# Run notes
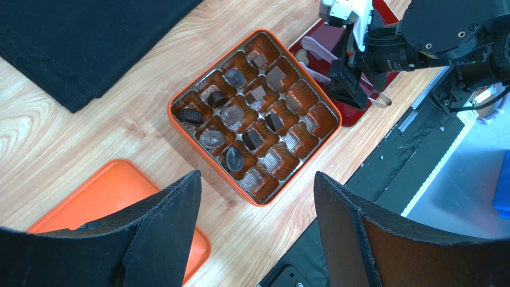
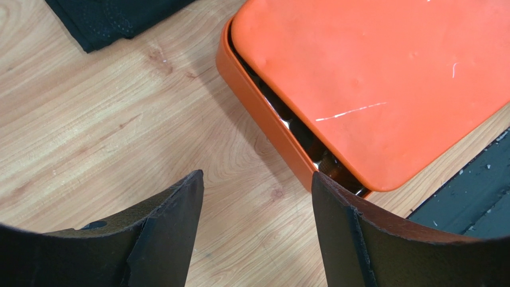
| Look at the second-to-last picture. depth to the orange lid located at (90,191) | 0.33 m |
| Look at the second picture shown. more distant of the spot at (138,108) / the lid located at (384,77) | the spot at (138,108) |
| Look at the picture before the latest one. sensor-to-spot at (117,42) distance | 0.35 m |
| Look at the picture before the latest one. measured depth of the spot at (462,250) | 0.04 m |
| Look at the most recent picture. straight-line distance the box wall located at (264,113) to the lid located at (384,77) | 0.10 m |
